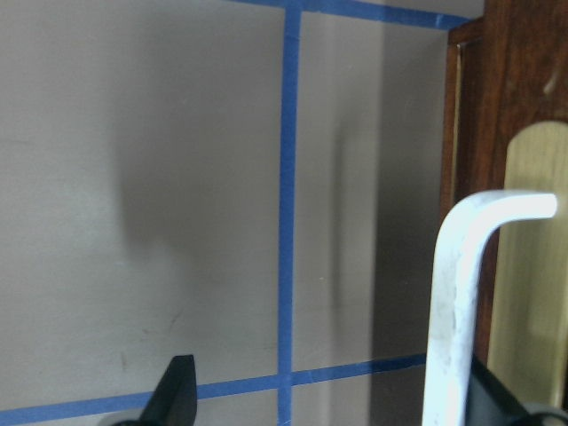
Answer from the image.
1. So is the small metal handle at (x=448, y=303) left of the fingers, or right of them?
Right.
